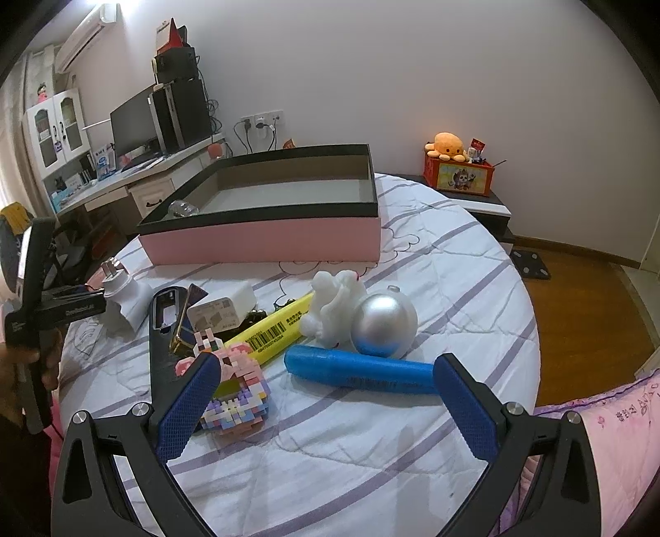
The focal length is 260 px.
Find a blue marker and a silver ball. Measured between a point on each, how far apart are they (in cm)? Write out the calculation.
Blue marker: at (326, 366), depth ≈ 14.0 cm
Silver ball: at (383, 325), depth ≈ 14.2 cm
Offset across the image ≈ 4.0 cm
Depth offset = 14.2 - 14.0 = 0.2 cm
Total distance = √(offset across the image² + depth offset²) = √(4.0² + 0.2²) = 4.0 cm
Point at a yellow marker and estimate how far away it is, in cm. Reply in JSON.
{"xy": [276, 332], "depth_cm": 17.0}
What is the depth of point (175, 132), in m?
0.91
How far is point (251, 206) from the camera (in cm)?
35.1
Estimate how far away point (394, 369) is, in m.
0.13
